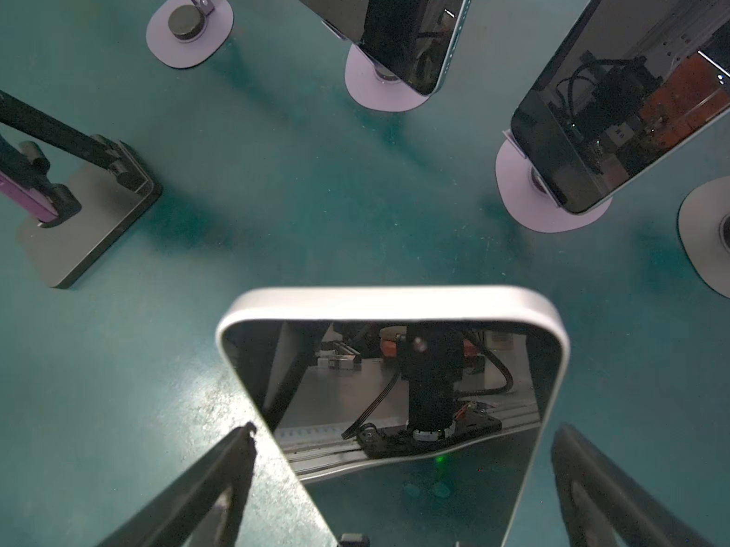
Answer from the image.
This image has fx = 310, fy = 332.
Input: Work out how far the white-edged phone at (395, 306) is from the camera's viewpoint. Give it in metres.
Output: Its depth is about 0.057 metres.
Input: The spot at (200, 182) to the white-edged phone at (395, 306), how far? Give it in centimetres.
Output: Somewhere around 28.3 centimetres.
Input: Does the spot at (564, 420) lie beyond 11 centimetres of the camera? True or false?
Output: True
